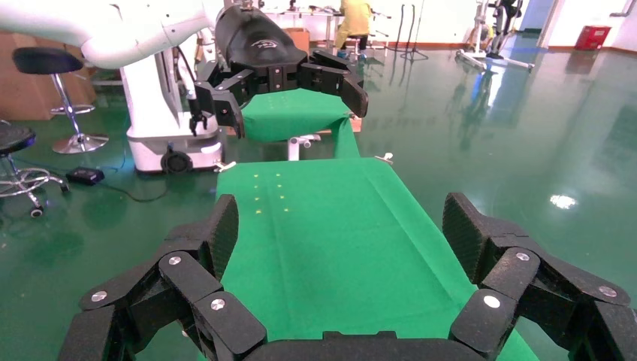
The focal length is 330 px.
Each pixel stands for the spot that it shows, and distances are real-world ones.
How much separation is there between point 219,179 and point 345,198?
1.375 ft

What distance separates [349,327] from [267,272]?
0.731ft

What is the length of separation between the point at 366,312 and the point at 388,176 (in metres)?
0.529

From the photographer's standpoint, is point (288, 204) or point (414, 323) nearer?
point (414, 323)

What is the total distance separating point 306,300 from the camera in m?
0.677

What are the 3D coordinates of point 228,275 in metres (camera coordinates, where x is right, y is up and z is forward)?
(-0.205, -0.203, 0.728)

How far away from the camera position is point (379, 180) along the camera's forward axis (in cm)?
105.8

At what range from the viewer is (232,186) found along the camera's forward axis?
1.035m

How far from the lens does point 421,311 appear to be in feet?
2.148

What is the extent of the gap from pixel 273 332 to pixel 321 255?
0.729ft

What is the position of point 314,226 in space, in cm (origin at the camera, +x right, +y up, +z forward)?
(-1.7, -11.1, 87.5)

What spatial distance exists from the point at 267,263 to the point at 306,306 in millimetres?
152

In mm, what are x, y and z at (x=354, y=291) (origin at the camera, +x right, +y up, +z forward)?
(71, -228, 698)

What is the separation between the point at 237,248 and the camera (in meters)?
0.803

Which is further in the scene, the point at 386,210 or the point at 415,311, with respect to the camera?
the point at 386,210

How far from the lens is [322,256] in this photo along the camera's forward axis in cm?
78.3

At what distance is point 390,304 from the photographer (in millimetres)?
669

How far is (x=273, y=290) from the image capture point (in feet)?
2.281

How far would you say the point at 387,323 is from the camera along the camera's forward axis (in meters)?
0.633

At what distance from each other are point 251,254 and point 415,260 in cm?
38.9
